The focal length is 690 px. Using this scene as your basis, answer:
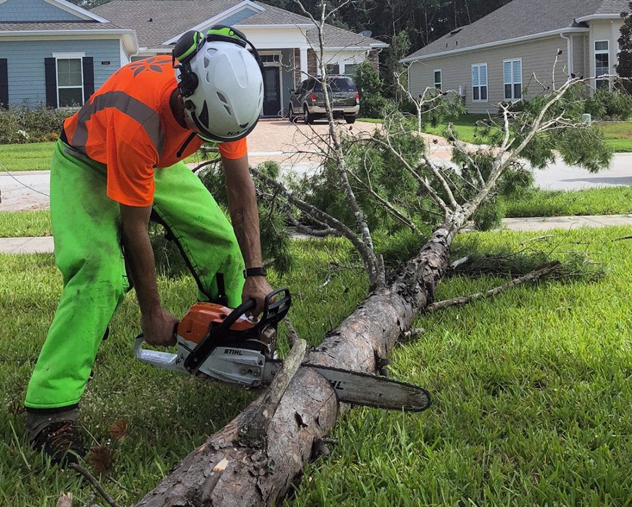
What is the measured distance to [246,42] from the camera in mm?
2529

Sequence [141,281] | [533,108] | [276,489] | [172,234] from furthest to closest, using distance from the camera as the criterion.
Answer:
[533,108]
[172,234]
[141,281]
[276,489]

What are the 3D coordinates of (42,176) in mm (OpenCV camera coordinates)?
(-4954, -1396, 12477)

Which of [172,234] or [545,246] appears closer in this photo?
[172,234]

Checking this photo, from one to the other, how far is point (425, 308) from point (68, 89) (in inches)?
894

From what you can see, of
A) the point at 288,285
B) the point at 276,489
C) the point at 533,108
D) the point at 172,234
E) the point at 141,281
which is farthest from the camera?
the point at 533,108

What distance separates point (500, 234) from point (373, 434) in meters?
4.15

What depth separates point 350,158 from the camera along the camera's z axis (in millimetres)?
5305

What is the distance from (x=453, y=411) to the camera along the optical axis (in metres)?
2.79

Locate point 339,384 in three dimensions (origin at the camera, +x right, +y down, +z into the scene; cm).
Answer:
(9, 49, 256)

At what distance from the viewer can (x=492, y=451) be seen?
2480mm

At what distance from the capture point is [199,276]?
3.20 m

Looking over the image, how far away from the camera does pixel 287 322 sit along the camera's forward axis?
3234 millimetres

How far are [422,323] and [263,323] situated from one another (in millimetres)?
1553

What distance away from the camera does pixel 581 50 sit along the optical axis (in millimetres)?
25688

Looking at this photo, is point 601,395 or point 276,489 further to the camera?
point 601,395

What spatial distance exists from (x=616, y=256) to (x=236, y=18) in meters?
28.6

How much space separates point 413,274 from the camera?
400cm

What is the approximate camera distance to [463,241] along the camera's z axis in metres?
5.79

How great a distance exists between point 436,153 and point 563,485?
13.1 metres

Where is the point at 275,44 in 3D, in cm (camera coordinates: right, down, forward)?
(-173, -897, 2955)

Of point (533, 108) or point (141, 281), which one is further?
point (533, 108)

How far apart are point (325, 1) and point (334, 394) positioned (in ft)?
10.5
